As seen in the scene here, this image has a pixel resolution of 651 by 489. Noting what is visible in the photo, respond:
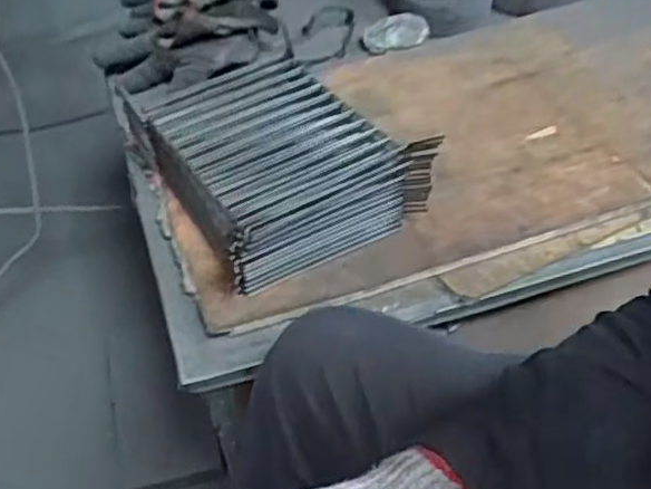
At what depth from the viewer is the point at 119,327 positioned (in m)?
1.271

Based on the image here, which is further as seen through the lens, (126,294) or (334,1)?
(126,294)

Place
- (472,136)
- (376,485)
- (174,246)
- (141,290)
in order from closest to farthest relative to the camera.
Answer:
(376,485) → (174,246) → (472,136) → (141,290)

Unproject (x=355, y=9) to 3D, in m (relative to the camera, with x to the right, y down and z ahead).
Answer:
(0.041, -0.329, 1.023)

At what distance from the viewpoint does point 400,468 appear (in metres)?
0.353

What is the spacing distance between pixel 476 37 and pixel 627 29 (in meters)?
0.239

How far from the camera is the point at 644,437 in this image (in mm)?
375

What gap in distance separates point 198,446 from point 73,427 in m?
0.303

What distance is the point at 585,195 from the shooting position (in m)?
0.798

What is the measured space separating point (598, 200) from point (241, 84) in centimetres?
40.9

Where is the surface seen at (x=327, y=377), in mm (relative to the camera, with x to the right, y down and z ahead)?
(1, 102, 548)

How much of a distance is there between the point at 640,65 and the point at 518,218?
0.363 m

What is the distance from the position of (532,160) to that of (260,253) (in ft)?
1.148

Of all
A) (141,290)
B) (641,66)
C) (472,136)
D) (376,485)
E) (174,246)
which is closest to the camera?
(376,485)

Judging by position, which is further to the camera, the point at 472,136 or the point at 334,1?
the point at 334,1

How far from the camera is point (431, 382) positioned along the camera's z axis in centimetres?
55.2

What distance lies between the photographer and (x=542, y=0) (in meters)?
1.079

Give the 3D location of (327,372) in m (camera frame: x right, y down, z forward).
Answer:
(0.001, 0.098, 0.550)

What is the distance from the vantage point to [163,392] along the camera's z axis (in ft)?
3.658

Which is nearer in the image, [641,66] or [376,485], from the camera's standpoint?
[376,485]

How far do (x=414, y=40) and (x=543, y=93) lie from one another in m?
0.196

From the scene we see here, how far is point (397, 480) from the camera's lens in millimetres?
345

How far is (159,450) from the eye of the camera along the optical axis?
1067 mm
